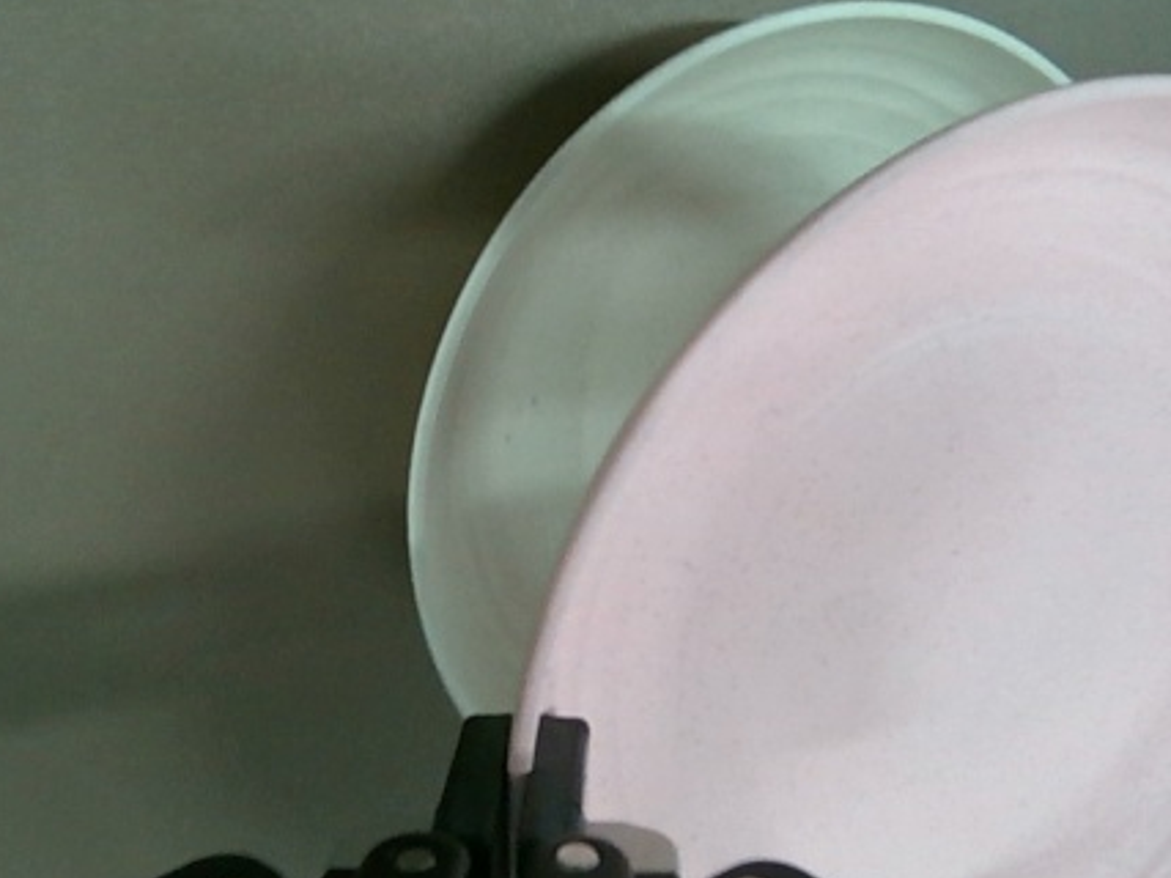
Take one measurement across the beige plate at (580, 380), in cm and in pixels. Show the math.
Real span ≈ 15.1 cm
Opposite edges: (411, 568), (913, 4)
Apparent span = √((913 - 411)² + (568 - 4)²) = 755 px
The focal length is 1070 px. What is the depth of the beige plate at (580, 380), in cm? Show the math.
Depth = focal length · real span / apparent span = 1070 · 15.1 / 755 = 21.4 cm
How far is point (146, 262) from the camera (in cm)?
19.4
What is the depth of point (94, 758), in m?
0.219
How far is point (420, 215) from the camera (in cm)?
21.0
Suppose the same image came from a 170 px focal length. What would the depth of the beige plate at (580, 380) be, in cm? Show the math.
Depth = focal length · real span / apparent span = 170 · 15.1 / 755 = 3.4 cm
